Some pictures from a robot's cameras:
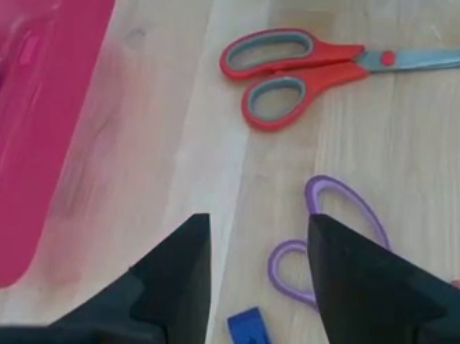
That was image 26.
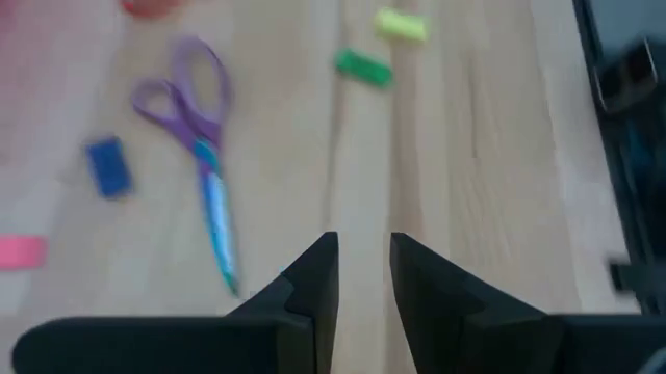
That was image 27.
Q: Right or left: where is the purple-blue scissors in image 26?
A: right
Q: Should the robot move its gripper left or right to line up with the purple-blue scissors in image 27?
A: left
